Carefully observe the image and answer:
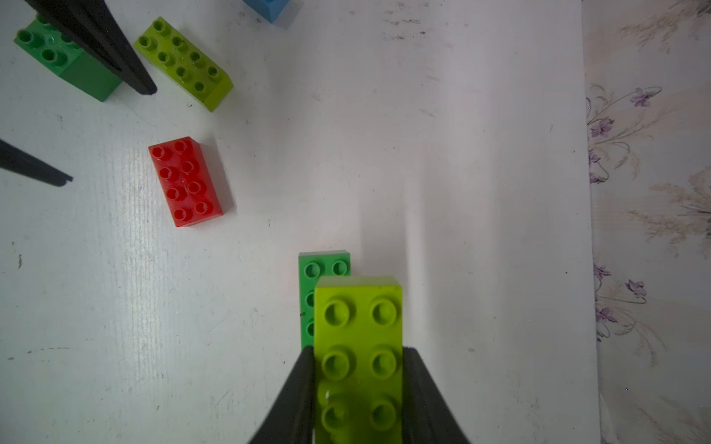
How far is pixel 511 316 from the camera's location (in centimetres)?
29.9

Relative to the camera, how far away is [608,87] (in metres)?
0.327

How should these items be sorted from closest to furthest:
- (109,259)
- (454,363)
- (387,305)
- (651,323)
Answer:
(387,305)
(109,259)
(454,363)
(651,323)

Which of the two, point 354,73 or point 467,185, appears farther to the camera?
point 467,185

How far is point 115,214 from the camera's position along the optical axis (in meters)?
0.211

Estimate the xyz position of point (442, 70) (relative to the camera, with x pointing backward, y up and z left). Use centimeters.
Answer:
(-28.0, 15.8, -9.5)

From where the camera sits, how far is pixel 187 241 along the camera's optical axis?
0.223 m

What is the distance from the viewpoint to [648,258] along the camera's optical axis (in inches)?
11.90

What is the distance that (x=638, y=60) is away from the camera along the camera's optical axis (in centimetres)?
29.8

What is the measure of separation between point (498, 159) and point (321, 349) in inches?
11.70

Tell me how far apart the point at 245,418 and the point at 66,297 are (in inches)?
7.01

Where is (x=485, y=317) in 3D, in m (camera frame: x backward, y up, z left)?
(-0.291, -0.106, -0.149)

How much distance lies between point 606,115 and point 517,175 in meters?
0.162

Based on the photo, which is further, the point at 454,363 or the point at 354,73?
the point at 454,363

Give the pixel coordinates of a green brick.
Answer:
(58, 58)

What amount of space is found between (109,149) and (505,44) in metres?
0.422

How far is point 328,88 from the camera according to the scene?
251 millimetres

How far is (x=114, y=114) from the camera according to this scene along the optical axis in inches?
8.32
